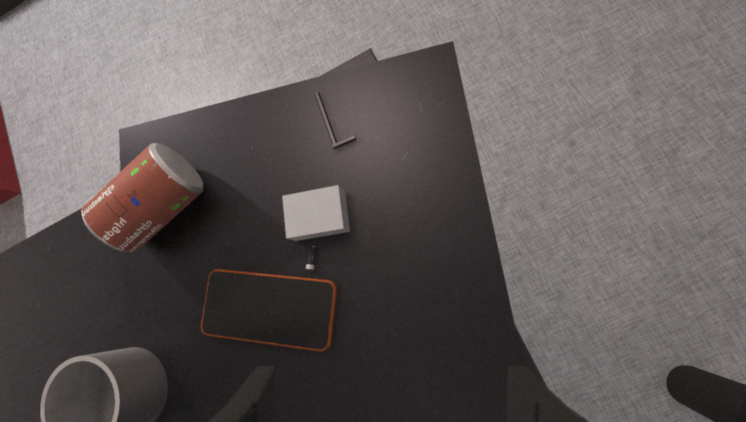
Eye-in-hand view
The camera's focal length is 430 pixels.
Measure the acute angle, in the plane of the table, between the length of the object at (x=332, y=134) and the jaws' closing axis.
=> 70°.
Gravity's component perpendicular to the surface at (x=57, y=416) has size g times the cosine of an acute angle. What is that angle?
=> 90°.
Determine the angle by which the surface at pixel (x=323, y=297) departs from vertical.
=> 90°.
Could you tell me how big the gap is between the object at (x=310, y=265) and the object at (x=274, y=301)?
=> 0.9 cm.
